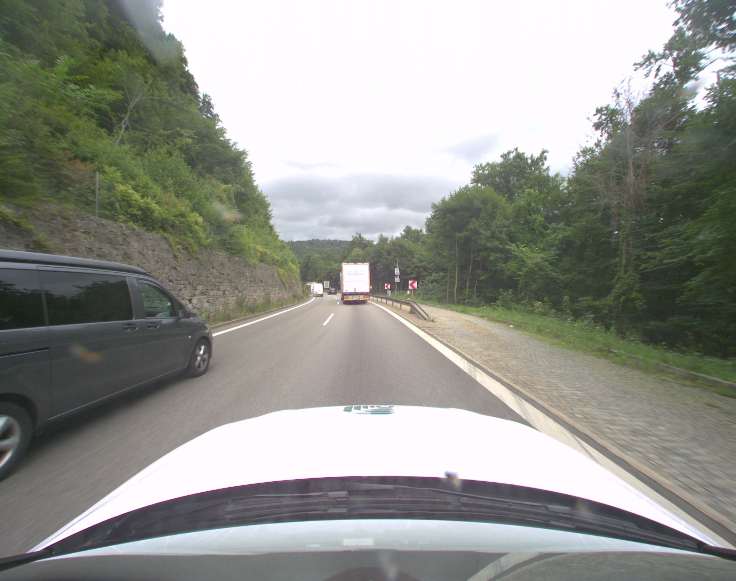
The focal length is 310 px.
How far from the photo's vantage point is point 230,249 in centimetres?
2167

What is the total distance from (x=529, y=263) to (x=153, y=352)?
23294 mm

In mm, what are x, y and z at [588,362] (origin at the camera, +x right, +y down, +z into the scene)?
(5242, 1685, 7427)

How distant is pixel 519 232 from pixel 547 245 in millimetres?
2677

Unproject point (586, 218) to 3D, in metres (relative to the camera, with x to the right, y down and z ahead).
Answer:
(16.39, -5.35, 23.35)

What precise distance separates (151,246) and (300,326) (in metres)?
6.43

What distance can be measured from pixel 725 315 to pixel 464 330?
41.7 ft

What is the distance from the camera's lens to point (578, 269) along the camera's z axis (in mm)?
23176

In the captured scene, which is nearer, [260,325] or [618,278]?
[260,325]

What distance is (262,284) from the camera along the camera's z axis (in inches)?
990

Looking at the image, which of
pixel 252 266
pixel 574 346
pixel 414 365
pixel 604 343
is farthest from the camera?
pixel 252 266

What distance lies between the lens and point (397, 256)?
68.6m

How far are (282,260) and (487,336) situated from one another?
3178cm

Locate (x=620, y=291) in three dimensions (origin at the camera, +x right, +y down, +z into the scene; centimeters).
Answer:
(1230, 4, 1521)

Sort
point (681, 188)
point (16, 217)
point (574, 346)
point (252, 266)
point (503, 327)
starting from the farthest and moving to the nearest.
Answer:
point (252, 266)
point (503, 327)
point (681, 188)
point (574, 346)
point (16, 217)

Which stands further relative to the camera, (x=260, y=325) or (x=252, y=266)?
(x=252, y=266)

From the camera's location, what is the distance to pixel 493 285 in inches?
1360

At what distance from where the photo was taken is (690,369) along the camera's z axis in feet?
20.6

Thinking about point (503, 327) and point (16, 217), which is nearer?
point (16, 217)

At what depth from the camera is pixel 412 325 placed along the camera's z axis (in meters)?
12.6

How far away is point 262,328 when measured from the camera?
12.7 metres

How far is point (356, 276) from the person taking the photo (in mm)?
28251

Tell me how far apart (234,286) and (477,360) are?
1625 cm
